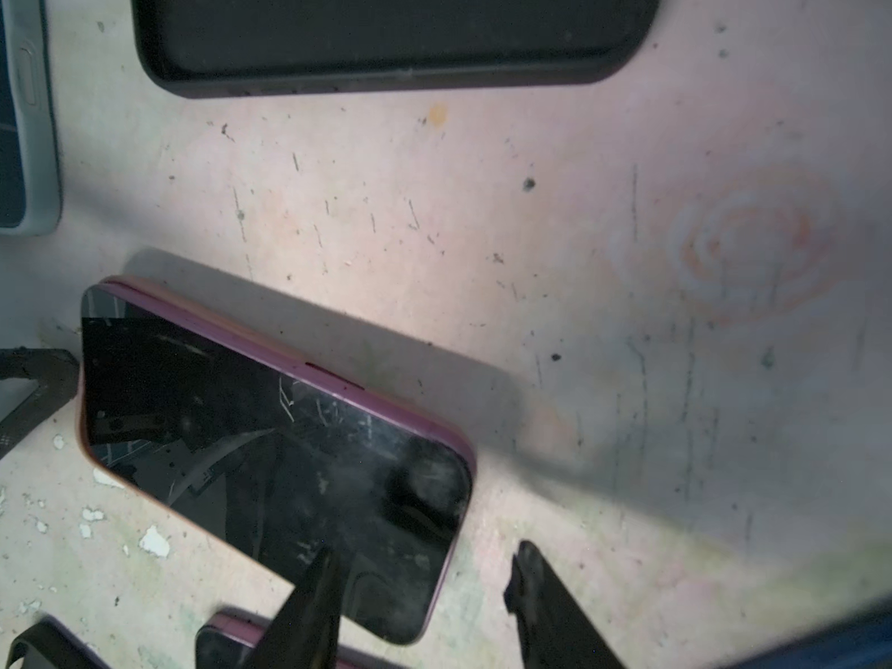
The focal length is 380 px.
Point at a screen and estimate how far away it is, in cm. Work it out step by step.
Position in the image: (270, 455)
Opposite edges: (81, 350), (453, 553)
Apparent size = √((453 - 81)² + (553 - 350)²) = 424 px
Physical size ≈ 14.8 cm
Depth = focal length · physical size / apparent size = 380 · 14.8 / 424 = 13.3 cm
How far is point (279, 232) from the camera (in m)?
0.129
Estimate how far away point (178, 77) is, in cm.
12.5
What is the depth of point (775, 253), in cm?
9.4
